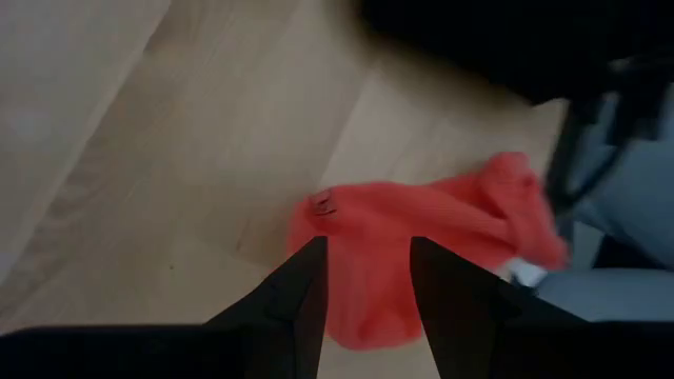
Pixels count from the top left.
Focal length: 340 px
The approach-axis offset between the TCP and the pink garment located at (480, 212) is 0.038 meters.
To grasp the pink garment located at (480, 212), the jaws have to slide right.
